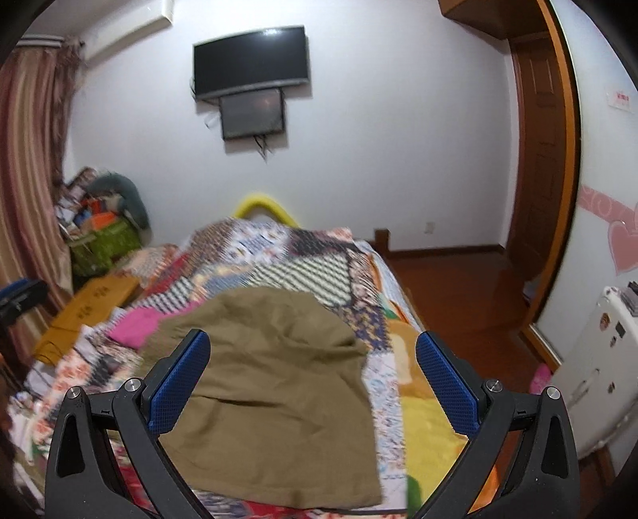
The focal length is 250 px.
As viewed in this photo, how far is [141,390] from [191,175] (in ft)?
5.665

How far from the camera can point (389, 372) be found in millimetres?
352

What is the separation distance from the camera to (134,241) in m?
1.526

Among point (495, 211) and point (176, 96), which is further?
point (495, 211)

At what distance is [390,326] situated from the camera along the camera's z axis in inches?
17.29

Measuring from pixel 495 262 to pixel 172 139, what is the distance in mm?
2722

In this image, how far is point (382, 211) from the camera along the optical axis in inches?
65.73

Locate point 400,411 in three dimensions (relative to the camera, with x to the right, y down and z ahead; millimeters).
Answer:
(126, 205, 286)

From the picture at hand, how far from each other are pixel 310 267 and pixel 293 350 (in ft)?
1.066

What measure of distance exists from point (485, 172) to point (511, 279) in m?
0.875

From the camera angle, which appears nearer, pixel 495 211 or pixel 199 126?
pixel 199 126

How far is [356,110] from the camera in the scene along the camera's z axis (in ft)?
4.367

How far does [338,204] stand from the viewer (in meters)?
1.630

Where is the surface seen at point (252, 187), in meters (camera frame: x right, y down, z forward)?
(-0.388, -0.513, 1.541)

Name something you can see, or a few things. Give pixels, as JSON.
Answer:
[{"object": "white appliance", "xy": [598, 359]}]

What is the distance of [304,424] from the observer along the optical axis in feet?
0.888

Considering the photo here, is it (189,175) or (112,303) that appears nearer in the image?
(112,303)

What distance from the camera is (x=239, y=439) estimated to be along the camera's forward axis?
230 mm
